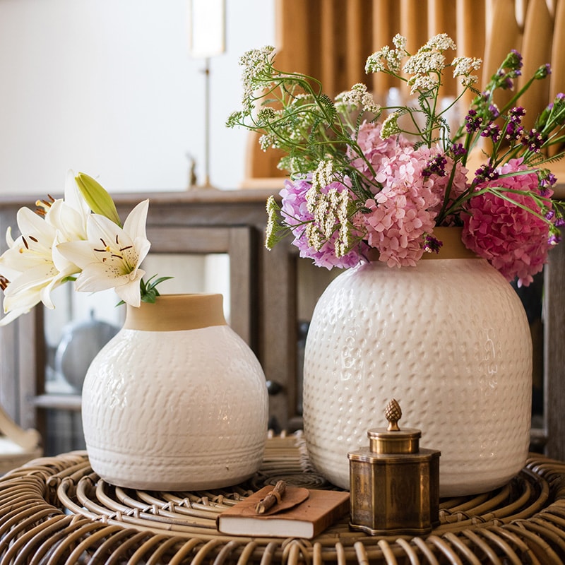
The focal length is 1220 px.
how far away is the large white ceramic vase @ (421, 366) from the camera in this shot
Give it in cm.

Maybe 143.4 centimeters.

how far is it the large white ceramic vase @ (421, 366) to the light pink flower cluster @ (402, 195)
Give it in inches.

About 7.9 inches.

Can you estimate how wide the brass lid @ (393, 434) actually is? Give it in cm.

About 5.3 centimeters across.

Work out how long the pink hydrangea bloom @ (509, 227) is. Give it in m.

close to 0.145 meters

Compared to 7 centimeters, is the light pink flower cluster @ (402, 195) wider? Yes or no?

Yes

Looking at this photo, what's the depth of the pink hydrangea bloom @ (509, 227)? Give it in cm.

About 148.0 centimeters.

